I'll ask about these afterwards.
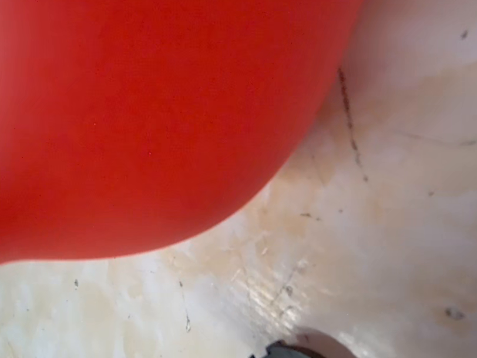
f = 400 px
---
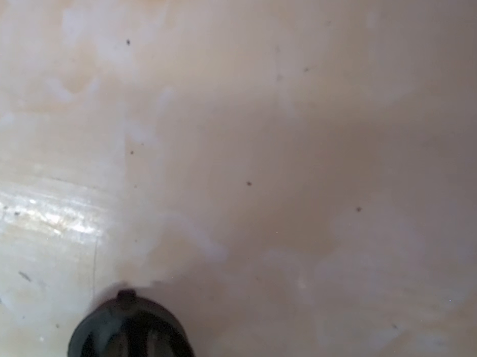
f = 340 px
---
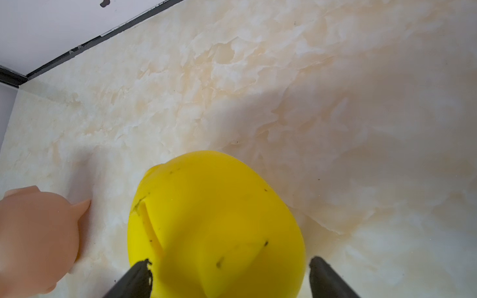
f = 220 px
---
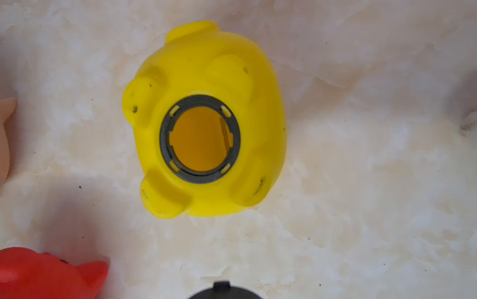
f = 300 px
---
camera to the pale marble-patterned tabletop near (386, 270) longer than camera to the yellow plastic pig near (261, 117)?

Yep.

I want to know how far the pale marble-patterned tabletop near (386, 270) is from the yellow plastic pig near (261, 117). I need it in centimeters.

Estimated: 15.5 centimetres.

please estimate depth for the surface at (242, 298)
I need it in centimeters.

Around 9.2 centimetres.

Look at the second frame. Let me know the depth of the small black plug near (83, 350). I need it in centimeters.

Roughly 9.0 centimetres from the viewpoint.

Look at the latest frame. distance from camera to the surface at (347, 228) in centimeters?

I'd estimate 23.9 centimetres.

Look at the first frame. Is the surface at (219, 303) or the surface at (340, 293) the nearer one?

The surface at (340, 293), by the look of it.

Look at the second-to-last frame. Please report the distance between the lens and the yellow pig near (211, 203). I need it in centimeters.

9.5 centimetres or so.

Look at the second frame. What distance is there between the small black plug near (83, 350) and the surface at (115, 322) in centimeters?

approx 1.3 centimetres

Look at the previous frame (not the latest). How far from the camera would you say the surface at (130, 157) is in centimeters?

Somewhere near 28.8 centimetres.

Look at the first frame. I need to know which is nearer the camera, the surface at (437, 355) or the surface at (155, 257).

Should be the surface at (437, 355).

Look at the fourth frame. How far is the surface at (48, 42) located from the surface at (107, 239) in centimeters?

approx 19.8 centimetres

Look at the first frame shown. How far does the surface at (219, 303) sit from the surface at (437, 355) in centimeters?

Estimated: 6.3 centimetres.

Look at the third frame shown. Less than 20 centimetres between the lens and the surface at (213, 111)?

Nope.

